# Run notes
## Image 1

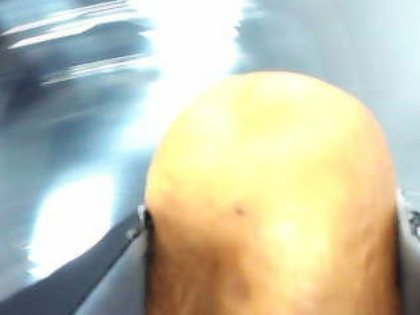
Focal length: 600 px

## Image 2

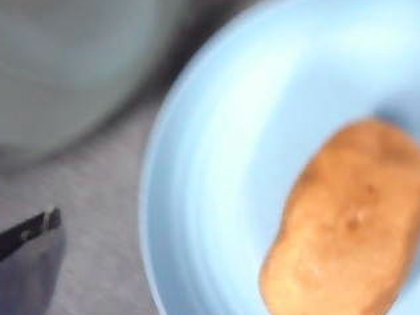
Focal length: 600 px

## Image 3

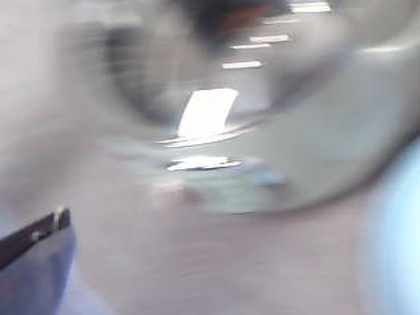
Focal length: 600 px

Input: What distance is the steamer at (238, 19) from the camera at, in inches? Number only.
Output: 19.4
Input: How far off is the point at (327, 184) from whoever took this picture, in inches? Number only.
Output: 15.4
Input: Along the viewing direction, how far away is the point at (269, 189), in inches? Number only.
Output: 14.8
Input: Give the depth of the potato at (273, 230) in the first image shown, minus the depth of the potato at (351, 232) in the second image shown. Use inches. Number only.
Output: -4.9
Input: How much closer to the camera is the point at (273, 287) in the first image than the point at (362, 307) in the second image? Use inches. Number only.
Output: 5.1
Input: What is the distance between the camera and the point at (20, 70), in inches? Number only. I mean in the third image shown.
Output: 26.4
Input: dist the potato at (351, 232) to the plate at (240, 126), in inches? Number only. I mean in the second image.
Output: 3.4
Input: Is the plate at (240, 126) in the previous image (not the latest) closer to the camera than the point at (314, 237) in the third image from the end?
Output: no
